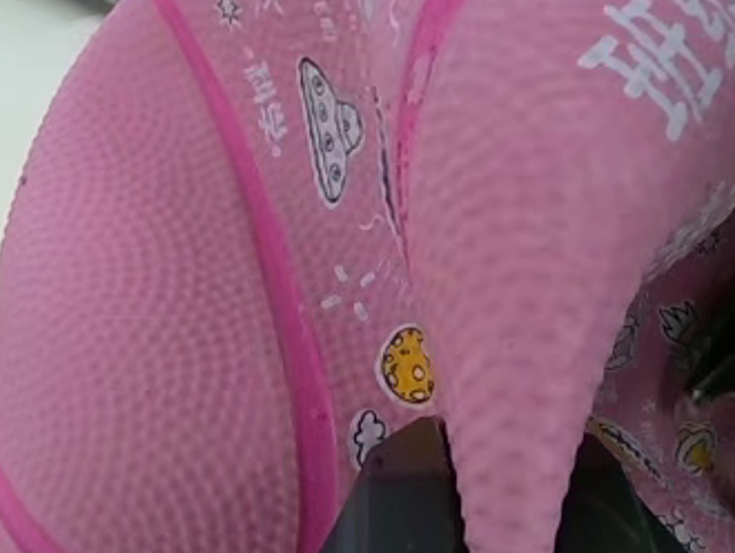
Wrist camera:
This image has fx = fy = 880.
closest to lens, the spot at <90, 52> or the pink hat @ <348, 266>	pink hat @ <348, 266>
